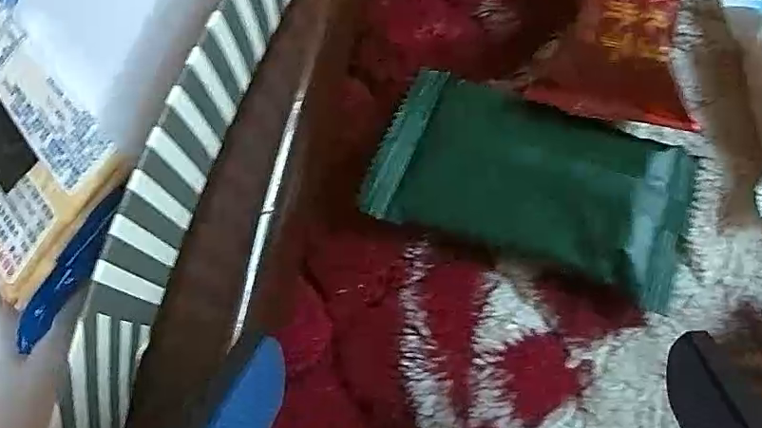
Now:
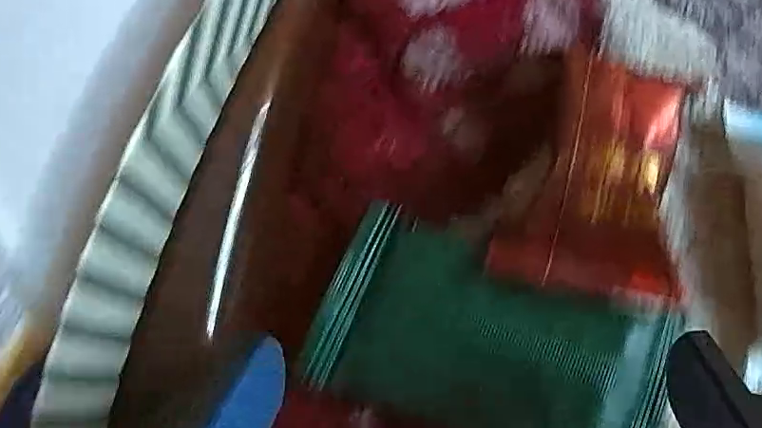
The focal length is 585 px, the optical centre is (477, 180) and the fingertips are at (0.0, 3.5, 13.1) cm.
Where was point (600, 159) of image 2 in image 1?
[613, 13]
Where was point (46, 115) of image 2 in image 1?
[129, 8]
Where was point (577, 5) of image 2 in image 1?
out of view
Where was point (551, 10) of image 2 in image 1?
out of view
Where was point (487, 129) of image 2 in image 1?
[519, 11]
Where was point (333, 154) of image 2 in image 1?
[387, 36]
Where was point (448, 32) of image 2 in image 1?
out of view
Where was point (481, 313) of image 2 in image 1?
[520, 152]
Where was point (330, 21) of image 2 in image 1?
out of view
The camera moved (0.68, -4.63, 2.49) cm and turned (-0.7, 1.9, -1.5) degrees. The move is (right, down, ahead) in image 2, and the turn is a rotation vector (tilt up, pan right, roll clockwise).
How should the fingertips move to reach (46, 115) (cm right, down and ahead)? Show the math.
Match in image 1: (129, 8)
Lens distortion: too large to triangulate
Estimated depth ≈ 14.1 cm
Right of the camera ≈ -13.0 cm
Down from the camera ≈ -2.0 cm
From the fingertips = (right, down, depth) - fingertips = (-13.0, -2.0, 14.1) - (0.0, 3.5, 13.1) = (-13.0, -5.5, 1.0) cm
Between the fingers? no
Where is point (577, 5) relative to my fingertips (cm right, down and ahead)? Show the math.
Match in image 1: out of view, so can't triangulate
Estimated depth ≈ 18.4 cm
Right of the camera ≈ 3.3 cm
Down from the camera ≈ -5.8 cm
From the fingertips = (right, down, depth) - fingertips = (3.3, -5.8, 18.4) - (0.0, 3.5, 13.1) = (3.3, -9.3, 5.3) cm
Between the fingers? no
